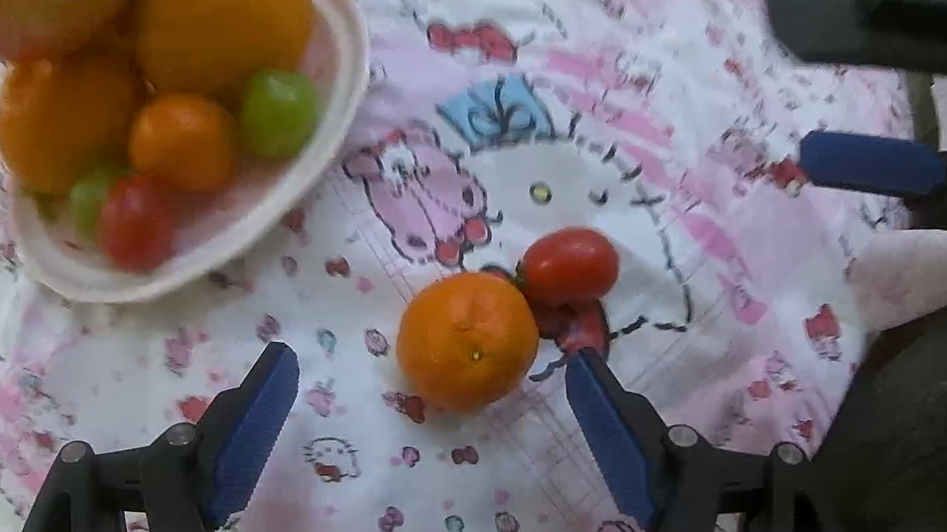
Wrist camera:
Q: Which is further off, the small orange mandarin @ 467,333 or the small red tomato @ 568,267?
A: The small red tomato
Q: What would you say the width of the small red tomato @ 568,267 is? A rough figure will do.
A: About 3 cm
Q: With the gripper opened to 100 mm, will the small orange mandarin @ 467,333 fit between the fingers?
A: Yes
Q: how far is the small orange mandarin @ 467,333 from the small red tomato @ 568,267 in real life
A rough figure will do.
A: About 5 cm
